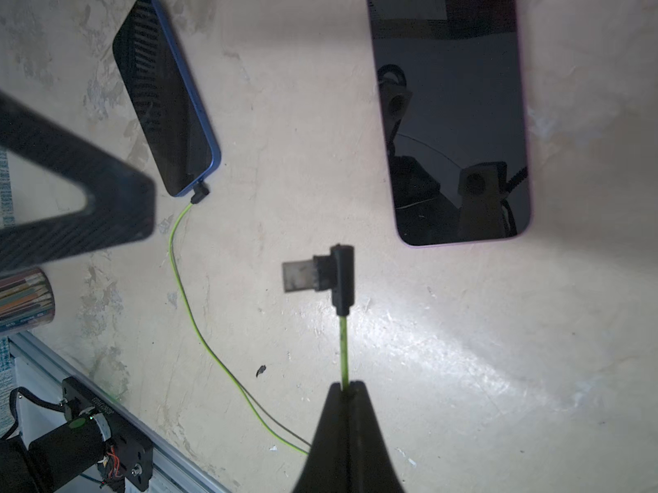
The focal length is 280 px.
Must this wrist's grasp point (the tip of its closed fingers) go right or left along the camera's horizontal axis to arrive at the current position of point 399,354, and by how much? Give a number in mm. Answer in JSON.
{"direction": "right", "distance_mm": 42}

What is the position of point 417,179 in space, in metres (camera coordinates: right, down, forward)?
(0.053, -0.037, 0.160)

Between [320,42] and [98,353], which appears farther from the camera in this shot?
[98,353]

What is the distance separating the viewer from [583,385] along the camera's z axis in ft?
0.461

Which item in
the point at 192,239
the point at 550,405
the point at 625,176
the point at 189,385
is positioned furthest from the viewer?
the point at 189,385

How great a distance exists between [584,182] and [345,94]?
0.464 ft

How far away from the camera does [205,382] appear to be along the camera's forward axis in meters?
0.295

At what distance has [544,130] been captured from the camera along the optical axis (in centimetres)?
13.3

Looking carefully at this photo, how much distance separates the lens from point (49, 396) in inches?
19.72

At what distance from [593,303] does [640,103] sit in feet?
0.294

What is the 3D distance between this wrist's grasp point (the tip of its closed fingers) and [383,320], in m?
0.100

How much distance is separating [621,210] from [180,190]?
0.311 meters

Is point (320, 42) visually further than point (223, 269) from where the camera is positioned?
No

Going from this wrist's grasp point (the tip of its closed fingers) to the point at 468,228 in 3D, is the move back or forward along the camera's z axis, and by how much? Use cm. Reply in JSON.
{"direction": "forward", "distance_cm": 5.6}

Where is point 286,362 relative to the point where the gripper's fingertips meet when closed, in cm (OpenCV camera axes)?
(-4.2, 4.2, 14.4)

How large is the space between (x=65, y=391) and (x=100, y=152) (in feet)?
1.775

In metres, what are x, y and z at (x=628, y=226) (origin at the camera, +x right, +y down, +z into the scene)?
(0.144, -0.009, 0.123)

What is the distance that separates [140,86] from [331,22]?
19.8cm

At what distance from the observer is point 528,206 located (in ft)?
0.452

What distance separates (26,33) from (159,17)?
0.890 ft

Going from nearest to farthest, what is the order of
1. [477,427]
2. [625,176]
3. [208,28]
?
1. [625,176]
2. [477,427]
3. [208,28]

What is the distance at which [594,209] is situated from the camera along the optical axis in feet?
0.420

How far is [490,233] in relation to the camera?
0.481ft

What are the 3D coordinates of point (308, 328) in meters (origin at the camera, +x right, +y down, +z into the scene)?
(-0.015, 0.061, 0.222)

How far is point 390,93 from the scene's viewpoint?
159 millimetres

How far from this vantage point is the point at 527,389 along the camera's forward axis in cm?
15.3

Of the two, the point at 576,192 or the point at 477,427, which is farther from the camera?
the point at 477,427
